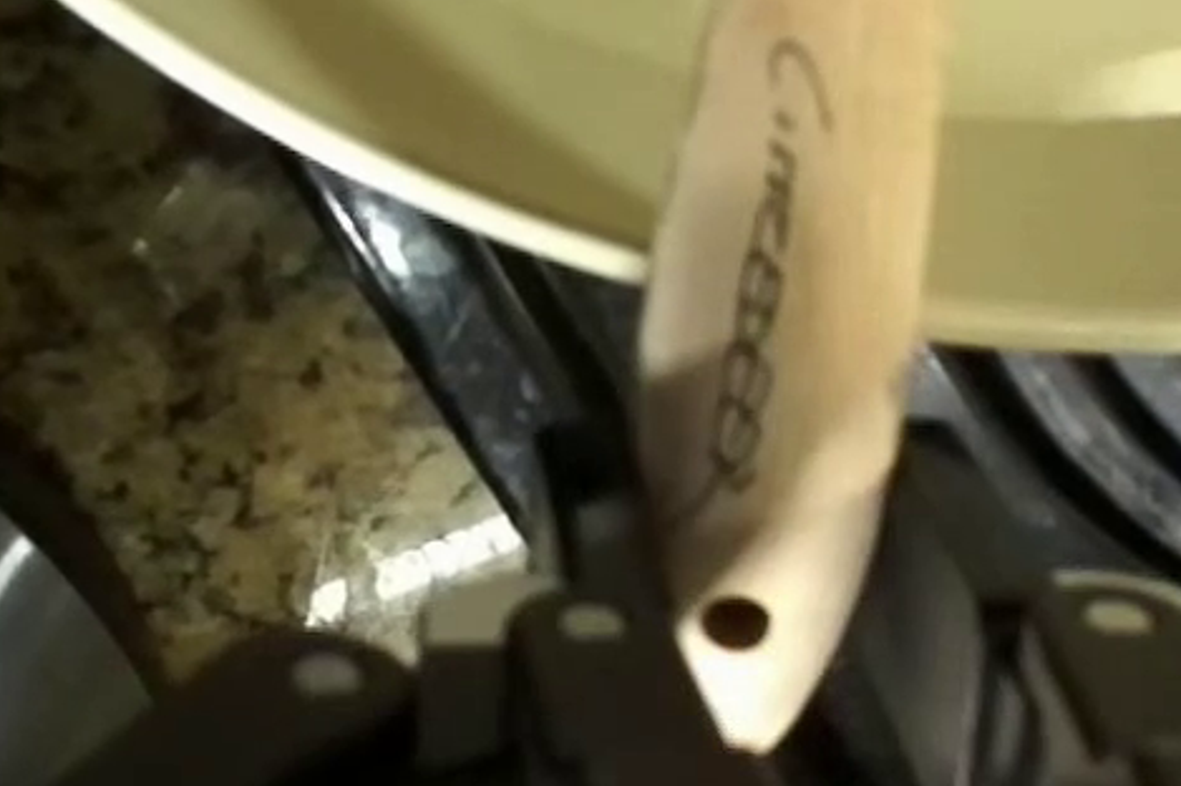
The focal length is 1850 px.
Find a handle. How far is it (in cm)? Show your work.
Position in the image: (789, 243)
Edges: (699, 90), (935, 113)
Size in pixels = √((935 - 699)² + (113 - 90)²) = 237 px
Physical size ≈ 1.9 cm
Distance from the camera = focal length · physical size / size in pixels = 1850 · 1.9 / 237 = 14.8 cm
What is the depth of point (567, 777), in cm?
10.2
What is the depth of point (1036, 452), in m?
0.242
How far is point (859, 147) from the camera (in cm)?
14.6
